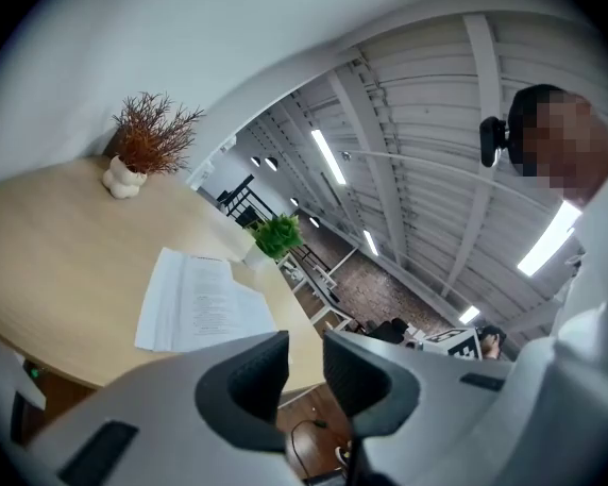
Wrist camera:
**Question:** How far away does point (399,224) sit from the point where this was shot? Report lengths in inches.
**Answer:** 124.8 inches

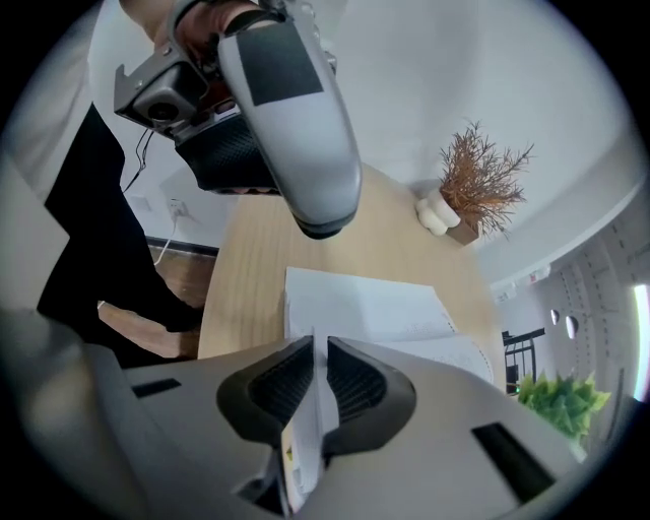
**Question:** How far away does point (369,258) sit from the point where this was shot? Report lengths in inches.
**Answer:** 8.0 inches

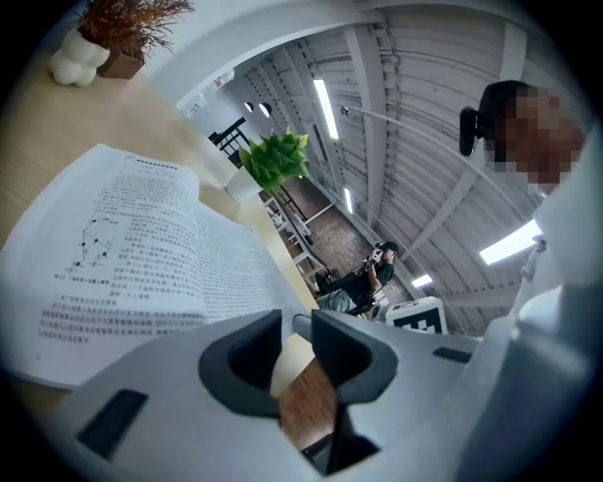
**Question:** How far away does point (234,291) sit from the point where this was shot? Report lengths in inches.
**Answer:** 7.3 inches

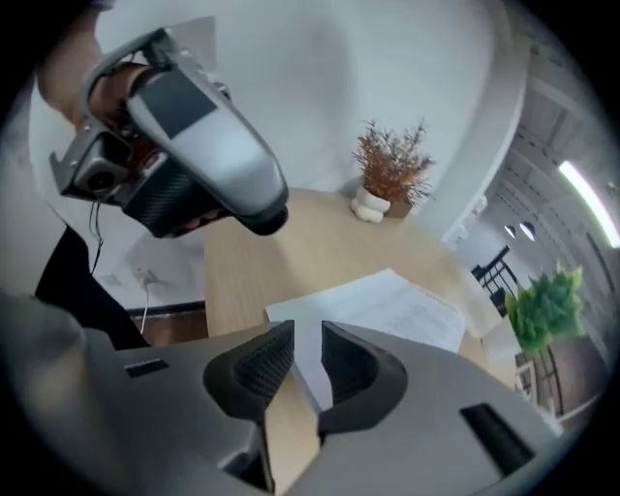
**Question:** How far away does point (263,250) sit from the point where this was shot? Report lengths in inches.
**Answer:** 8.7 inches

